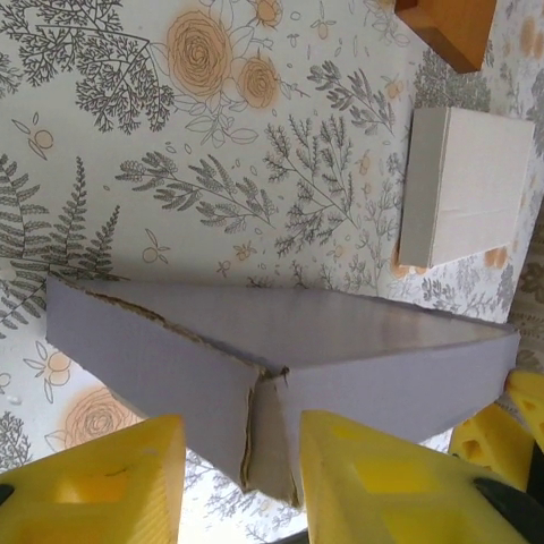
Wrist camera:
### What's the horizontal offset of the wooden block at [453, 27] from the tool tip in this view? Use inches.
That's 6.6 inches right.

### From the wrist camera view, how far is the paper box at [235, 359] from the fingertips? Use inches.
0.8 inches from the fingertips.

### Looking down the gripper's axis, how far ahead of the tips is the wooden block at [453, 27]? Use inches.
Roughly 12.6 inches.

